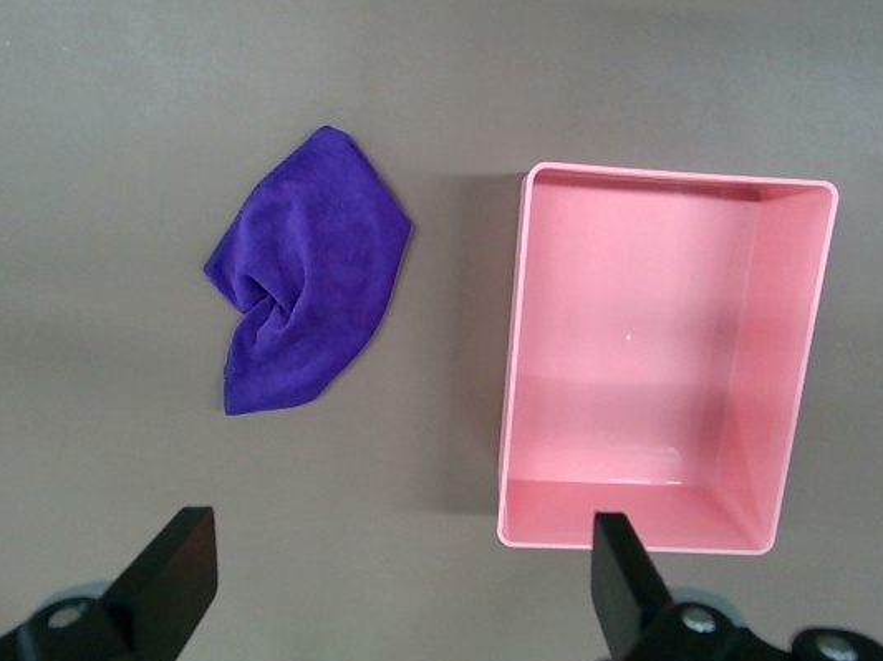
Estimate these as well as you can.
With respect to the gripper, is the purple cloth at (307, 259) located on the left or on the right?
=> Should be left.
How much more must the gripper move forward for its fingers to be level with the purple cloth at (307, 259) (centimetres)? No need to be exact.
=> 41 cm.
